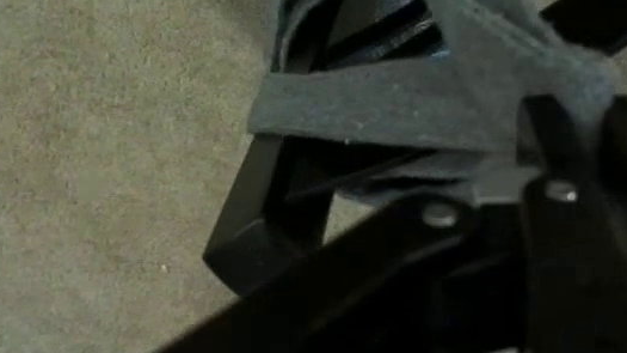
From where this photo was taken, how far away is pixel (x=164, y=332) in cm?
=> 141
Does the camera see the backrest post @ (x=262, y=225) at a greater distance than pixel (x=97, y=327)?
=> No.
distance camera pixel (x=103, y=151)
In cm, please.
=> 132
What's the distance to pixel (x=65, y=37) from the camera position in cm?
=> 127
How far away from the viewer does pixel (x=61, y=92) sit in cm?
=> 131
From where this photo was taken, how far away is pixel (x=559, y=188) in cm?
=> 12
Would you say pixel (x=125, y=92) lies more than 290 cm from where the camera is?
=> No.
